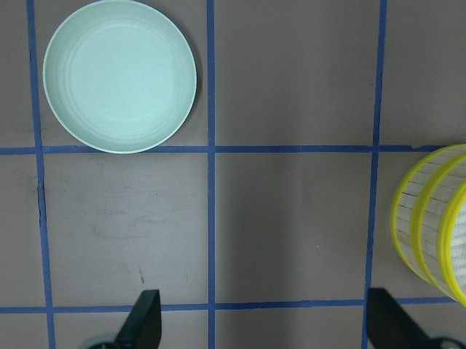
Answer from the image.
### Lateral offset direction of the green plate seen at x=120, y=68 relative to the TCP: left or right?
left

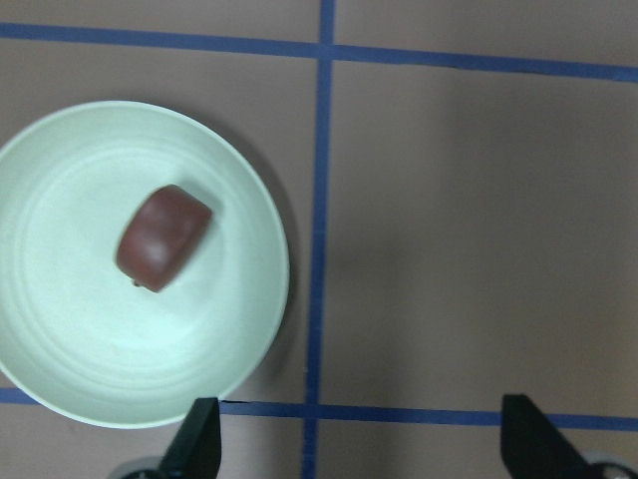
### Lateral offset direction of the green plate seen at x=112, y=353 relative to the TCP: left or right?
left

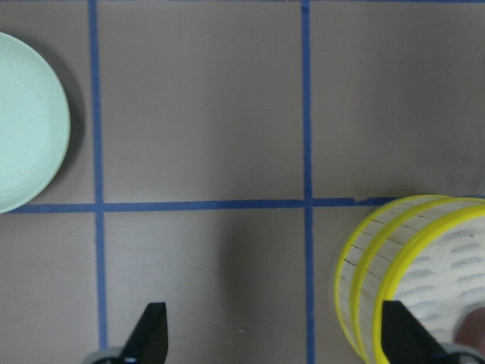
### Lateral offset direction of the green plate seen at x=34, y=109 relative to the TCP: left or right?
left

